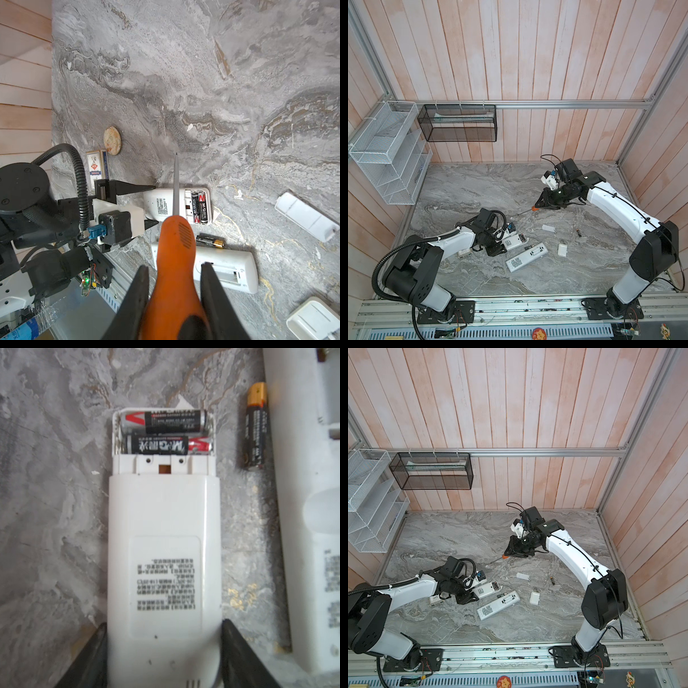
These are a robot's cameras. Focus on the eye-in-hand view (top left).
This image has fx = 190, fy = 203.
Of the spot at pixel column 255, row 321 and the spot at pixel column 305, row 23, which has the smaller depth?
spot at pixel column 305, row 23
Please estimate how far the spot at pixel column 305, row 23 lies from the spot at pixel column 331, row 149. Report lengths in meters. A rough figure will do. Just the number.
0.13
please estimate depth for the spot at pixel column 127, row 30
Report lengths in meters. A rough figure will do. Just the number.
0.35
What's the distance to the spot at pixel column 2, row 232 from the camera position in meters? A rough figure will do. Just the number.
0.22
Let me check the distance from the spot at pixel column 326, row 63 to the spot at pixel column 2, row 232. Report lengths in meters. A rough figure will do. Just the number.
0.39
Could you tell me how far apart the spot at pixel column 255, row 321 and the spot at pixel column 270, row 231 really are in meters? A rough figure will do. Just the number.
0.13
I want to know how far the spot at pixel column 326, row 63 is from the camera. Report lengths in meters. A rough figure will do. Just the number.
0.19
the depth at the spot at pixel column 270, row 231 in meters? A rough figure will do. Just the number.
0.24
